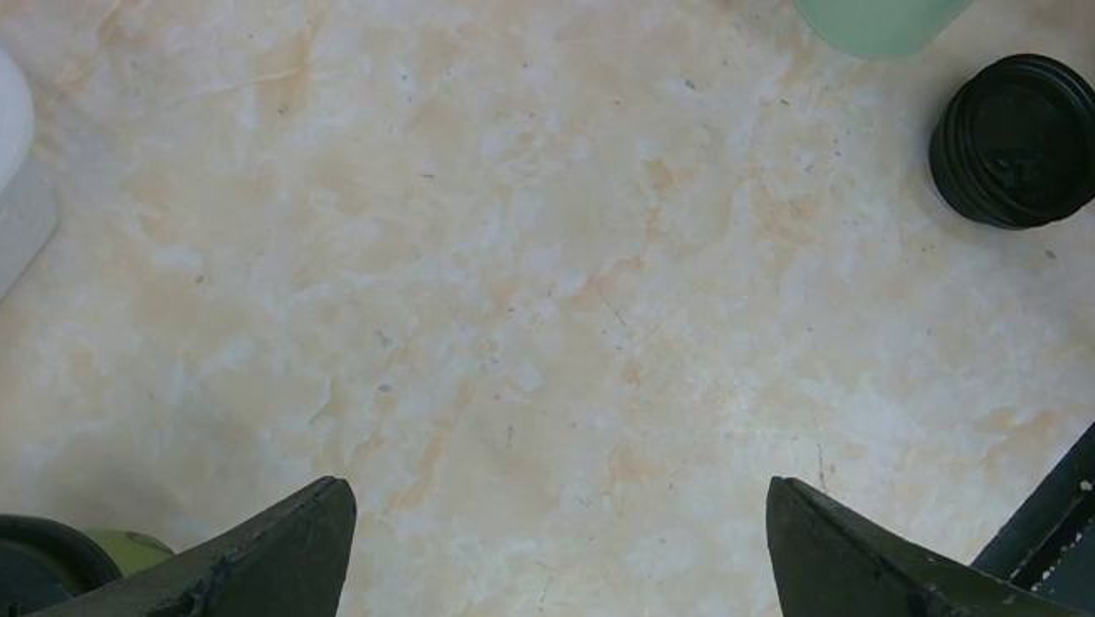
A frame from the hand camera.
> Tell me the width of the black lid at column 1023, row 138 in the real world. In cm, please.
approximately 10.0 centimetres
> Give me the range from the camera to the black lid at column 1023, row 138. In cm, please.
approximately 40.4 centimetres
